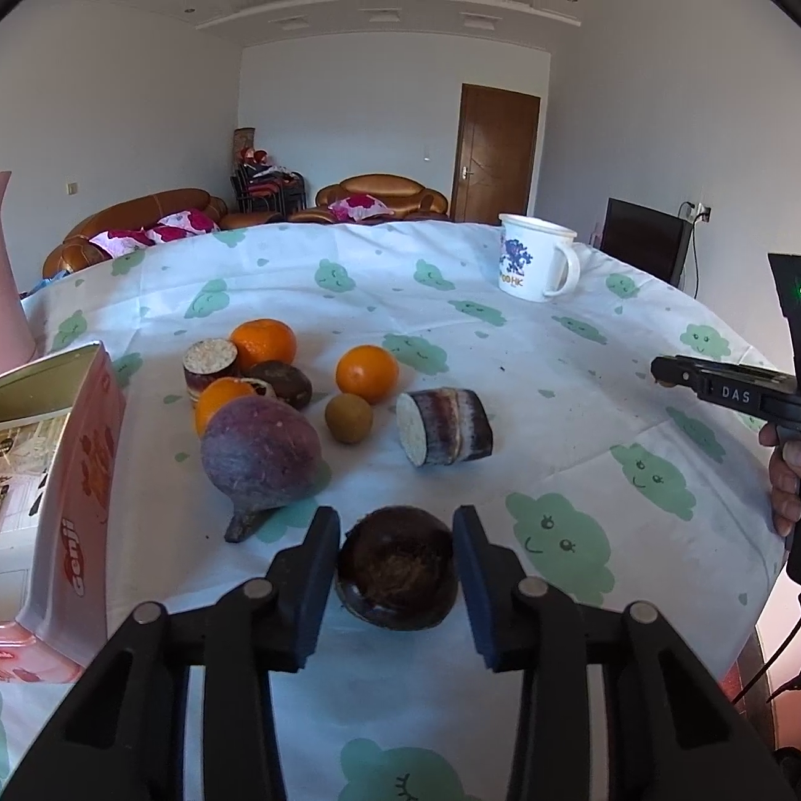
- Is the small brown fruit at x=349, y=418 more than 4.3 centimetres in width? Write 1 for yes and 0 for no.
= 0
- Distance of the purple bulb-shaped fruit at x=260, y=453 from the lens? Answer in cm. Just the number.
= 13.4
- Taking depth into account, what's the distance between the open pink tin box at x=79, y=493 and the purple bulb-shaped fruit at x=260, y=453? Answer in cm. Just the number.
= 9.2
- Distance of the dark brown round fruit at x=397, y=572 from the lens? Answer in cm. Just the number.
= 10.5
